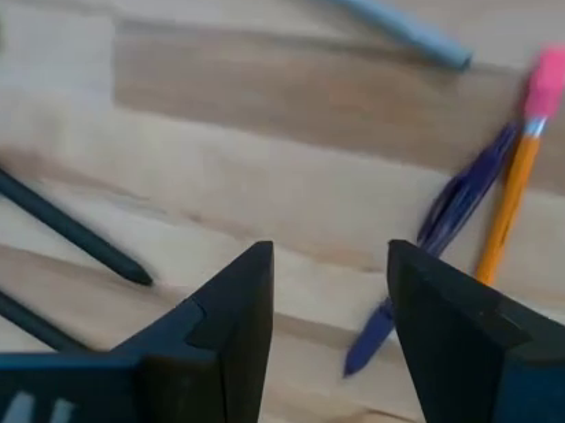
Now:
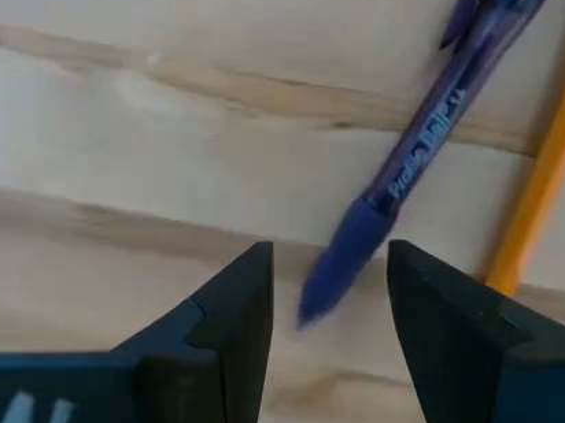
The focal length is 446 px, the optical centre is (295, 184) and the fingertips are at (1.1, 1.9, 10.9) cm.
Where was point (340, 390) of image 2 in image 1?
[367, 421]
